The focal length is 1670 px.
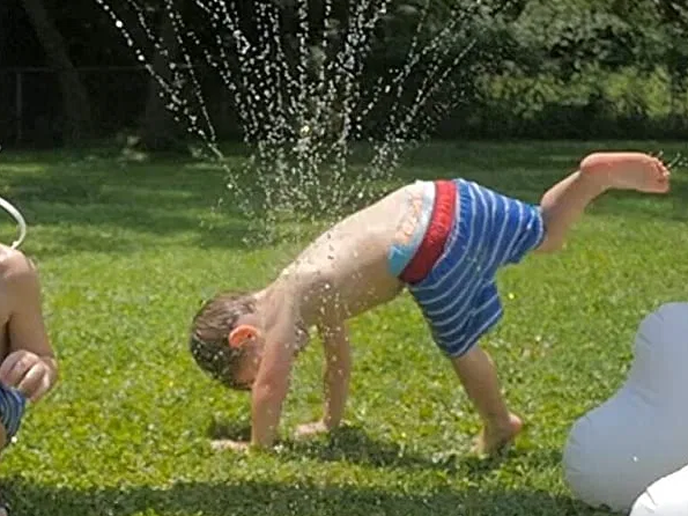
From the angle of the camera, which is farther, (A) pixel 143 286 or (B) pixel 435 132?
(B) pixel 435 132

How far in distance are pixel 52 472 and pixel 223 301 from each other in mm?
935

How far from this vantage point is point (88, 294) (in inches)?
332

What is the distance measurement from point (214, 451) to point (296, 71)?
51.2 ft

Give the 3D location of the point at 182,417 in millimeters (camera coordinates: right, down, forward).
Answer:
(-544, 535, 5610)

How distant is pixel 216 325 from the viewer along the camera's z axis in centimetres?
530

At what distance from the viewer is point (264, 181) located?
16312 millimetres

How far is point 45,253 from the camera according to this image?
404 inches

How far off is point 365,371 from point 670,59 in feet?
56.7

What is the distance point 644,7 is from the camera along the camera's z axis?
23.4 m

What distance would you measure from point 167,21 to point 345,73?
86.2 inches

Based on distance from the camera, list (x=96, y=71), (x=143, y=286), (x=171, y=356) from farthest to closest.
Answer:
(x=96, y=71)
(x=143, y=286)
(x=171, y=356)

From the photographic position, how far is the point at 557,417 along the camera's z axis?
5.85 meters

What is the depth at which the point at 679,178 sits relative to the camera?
17.0 m

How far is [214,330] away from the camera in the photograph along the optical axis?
5.30 metres

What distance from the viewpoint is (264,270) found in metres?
9.91

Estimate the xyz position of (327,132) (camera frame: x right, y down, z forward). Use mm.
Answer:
(-183, -1388, 18593)

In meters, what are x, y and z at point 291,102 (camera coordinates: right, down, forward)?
(-0.64, -1.90, 20.51)

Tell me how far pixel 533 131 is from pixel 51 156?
21.5 feet

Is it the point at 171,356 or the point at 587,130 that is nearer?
the point at 171,356

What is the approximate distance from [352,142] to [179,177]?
333 cm

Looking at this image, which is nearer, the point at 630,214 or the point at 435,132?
the point at 630,214

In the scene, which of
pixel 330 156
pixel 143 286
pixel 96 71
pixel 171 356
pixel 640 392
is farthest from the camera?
pixel 96 71
